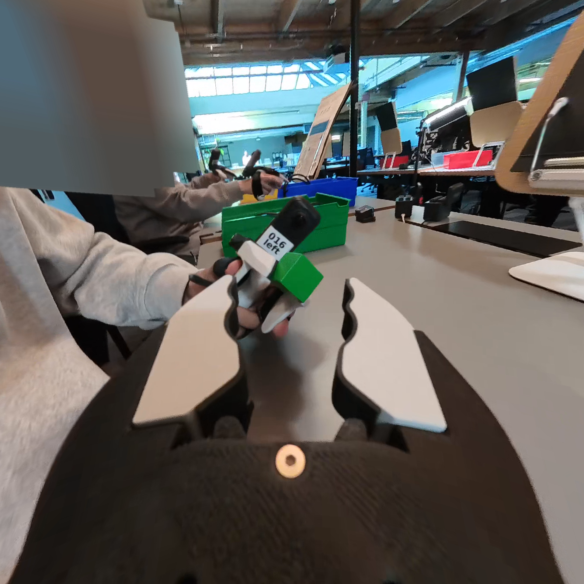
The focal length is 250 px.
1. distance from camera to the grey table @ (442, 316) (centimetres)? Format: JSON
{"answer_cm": 30.1}
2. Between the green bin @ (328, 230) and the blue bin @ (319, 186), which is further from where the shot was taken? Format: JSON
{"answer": "blue bin"}
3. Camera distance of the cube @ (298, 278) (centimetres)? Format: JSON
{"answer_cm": 16.9}
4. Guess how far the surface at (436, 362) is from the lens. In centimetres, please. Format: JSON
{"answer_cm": 7.9}
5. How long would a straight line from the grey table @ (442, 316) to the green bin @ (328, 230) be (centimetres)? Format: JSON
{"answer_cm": 31.7}
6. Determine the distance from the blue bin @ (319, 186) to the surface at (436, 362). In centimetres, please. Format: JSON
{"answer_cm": 94.2}
